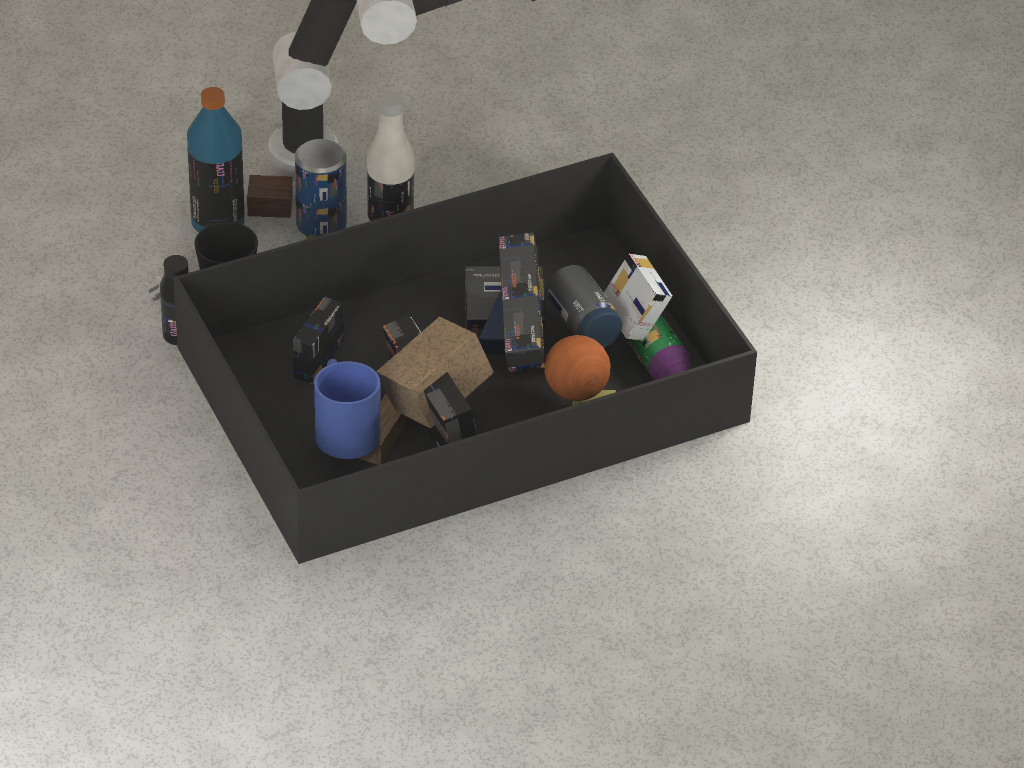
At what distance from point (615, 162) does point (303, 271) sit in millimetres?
428

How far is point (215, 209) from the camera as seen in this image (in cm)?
453.7

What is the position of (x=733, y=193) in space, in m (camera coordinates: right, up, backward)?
(0.292, 0.251, -4.660)

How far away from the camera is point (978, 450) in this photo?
4.332 m

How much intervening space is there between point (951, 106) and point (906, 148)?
0.112 metres

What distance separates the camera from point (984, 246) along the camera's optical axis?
4599 millimetres

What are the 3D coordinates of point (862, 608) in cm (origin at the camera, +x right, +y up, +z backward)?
(41.1, -26.3, -414.2)

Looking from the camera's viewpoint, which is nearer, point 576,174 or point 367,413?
point 367,413

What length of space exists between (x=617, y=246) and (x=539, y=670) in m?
0.730

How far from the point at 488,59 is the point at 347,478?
0.938 meters

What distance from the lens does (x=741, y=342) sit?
169.17 inches

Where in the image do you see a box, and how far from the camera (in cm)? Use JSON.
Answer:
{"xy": [318, 340], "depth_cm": 434.7}

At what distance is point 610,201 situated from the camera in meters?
4.571

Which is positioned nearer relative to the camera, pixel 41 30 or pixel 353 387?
pixel 353 387

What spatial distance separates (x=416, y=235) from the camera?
4467 millimetres

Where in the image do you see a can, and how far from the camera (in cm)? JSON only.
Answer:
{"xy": [320, 187], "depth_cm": 450.5}

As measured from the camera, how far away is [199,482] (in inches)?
167.65

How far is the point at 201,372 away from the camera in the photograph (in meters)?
4.344
